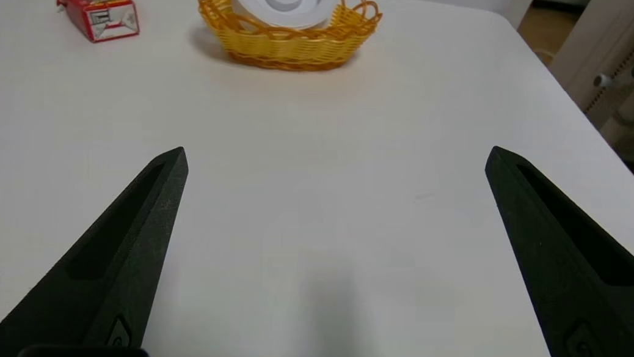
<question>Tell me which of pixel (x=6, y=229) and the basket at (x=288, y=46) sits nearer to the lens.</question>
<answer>Of the two, pixel (x=6, y=229) and the basket at (x=288, y=46), the one nearest the camera is pixel (x=6, y=229).</answer>
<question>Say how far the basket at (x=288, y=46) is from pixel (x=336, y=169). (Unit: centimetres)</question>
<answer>Measured in 3D, the distance from the basket at (x=288, y=46) to pixel (x=336, y=169) is 13.8 centimeters.</answer>
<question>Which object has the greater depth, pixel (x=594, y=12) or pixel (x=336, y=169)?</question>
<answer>Of the pair pixel (x=594, y=12) and pixel (x=336, y=169), the one farther out is pixel (x=594, y=12).</answer>
